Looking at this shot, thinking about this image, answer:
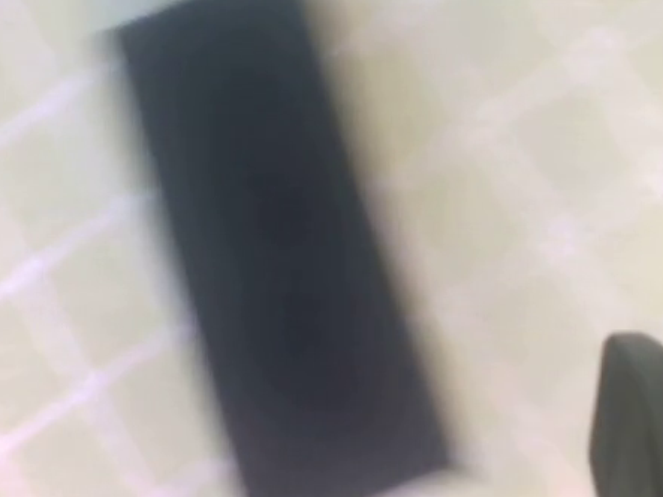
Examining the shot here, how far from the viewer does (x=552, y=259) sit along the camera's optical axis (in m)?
0.301

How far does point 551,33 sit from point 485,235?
70 millimetres

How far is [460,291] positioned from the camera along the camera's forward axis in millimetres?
303

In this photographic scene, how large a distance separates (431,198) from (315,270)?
5.6 cm

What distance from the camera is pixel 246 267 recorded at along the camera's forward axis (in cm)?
27.6

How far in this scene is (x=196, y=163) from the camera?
0.279 meters

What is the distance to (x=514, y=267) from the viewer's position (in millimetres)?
302

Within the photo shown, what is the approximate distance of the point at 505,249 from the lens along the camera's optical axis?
0.992 feet

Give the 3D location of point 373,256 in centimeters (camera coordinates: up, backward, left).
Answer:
(-0.2, -27.0, -1.3)

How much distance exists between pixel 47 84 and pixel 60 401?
11.4 centimetres

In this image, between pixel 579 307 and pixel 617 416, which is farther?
pixel 579 307

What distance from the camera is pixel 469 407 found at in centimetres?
30.2

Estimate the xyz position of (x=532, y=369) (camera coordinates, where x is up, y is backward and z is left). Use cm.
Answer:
(-4.0, -30.2, -6.6)

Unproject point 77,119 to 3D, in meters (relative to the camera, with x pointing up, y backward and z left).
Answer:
(0.047, -0.326, 0.091)

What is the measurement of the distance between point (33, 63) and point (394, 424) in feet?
0.603

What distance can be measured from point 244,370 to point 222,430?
0.019 metres

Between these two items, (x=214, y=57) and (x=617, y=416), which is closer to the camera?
(x=617, y=416)

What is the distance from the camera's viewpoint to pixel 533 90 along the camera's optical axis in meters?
0.301

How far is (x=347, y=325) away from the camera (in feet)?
0.891

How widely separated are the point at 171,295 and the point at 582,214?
0.143 m
